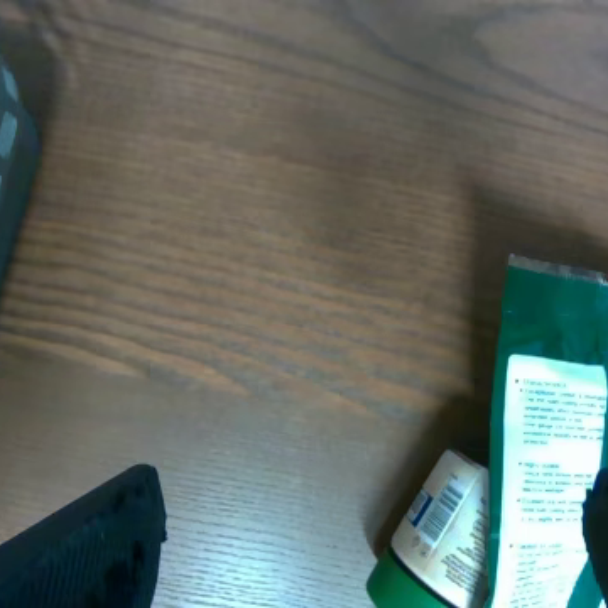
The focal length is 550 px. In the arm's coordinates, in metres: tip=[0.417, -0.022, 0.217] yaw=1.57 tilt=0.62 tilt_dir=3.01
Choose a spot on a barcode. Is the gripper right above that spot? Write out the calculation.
Barcode: at (443, 509)
Where the gripper would land: (331, 424)
Gap right in the image: about 0.053 m
Gap up in the image: about -0.037 m
Image right, in the arm's axes = (cos(yaw), sin(yaw)) = (cos(1.57), sin(1.57)) = (0.001, 1.000)
Image up, in the arm's axes = (-sin(yaw), cos(yaw)) = (-1.000, 0.001)
Move = gap right * image right + gap up * image up = 0.053 * (0.001, 1.000) + (-0.037) * (-1.000, 0.001) = (0.037, 0.053) m
Target = tip + move = (0.417, -0.022) + (0.037, 0.053) = (0.454, 0.031) m
Distance to move = sqrt(0.037^2 + 0.053^2) = 0.065 m
Lined up (within 0.02 m)? 0.065 >= 0.02, so no
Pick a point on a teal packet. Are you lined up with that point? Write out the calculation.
Teal packet: at (605, 336)
Where the gripper would land: (331, 424)
Gap right in the image: about 0.128 m
Gap up in the image: about 0.045 m
Image right, in the arm's axes = (cos(yaw), sin(yaw)) = (cos(1.57), sin(1.57)) = (0.001, 1.000)
Image up, in the arm's axes = (-sin(yaw), cos(yaw)) = (-1.000, 0.001)
Move = gap right * image right + gap up * image up = 0.128 * (0.001, 1.000) + 0.045 * (-1.000, 0.001) = (-0.045, 0.128) m
Target = tip + move = (0.417, -0.022) + (-0.045, 0.128) = (0.372, 0.106) m
Distance to move = sqrt((-0.045)^2 + 0.128^2) = 0.136 m
Lined up (within 0.02 m)? 0.136 >= 0.02, so no
